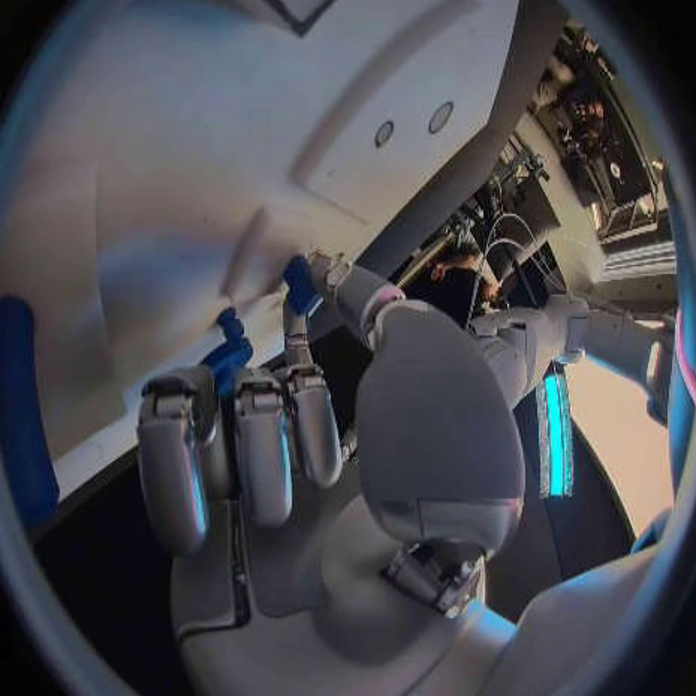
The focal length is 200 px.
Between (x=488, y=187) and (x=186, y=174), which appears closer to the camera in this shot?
(x=186, y=174)

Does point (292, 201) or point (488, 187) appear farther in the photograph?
point (488, 187)

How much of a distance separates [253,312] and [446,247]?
1617 millimetres

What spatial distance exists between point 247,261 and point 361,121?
77 millimetres

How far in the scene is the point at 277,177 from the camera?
0.225 ft

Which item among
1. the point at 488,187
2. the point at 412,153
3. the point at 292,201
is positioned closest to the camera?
the point at 292,201

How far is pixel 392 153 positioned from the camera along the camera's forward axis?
0.10m

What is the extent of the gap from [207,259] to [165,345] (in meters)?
0.05

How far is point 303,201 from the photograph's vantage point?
0.09 metres

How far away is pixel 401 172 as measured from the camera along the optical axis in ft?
0.41

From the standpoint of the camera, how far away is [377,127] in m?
0.07

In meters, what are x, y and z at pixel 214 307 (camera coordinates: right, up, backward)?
(-0.079, 0.019, -0.103)

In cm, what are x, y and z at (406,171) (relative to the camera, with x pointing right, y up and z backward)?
(4.5, 10.8, -12.8)

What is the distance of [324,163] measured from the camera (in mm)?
76

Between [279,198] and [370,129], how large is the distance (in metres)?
0.05

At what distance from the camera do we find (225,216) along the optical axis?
64 millimetres

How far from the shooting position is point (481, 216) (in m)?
0.61

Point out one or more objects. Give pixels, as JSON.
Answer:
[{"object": "board", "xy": [213, 126]}]
